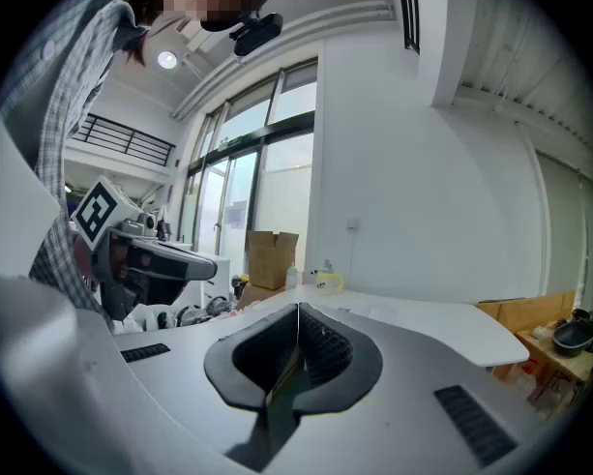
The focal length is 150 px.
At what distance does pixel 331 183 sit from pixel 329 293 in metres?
0.867

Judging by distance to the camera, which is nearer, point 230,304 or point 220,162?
point 230,304

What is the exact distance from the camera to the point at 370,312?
0.585m

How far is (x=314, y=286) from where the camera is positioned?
1.033 meters

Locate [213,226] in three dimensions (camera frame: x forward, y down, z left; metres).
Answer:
(2.448, -0.188, 1.519)

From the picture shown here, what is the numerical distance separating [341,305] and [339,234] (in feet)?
1.845

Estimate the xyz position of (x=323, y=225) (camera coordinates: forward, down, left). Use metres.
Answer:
(1.184, -0.095, -0.223)

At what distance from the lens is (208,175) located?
9.137 feet

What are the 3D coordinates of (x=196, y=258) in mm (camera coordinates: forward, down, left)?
(152, 26, 117)

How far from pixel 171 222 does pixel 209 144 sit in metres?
2.098

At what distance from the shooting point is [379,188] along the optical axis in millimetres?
991

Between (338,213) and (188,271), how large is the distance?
3.659ft

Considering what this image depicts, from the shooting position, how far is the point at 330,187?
117.4cm

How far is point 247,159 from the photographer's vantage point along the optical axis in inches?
86.23

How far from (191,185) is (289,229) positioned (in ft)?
10.593

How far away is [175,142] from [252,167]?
4065mm

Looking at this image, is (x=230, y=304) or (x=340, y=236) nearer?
(x=340, y=236)

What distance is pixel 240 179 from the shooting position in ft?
7.195

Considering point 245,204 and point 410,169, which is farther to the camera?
point 245,204

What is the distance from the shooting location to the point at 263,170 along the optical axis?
1997 millimetres

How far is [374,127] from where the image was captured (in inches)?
39.49

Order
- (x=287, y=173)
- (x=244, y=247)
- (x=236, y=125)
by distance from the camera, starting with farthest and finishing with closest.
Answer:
1. (x=236, y=125)
2. (x=244, y=247)
3. (x=287, y=173)

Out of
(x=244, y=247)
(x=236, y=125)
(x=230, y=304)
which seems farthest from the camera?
(x=236, y=125)
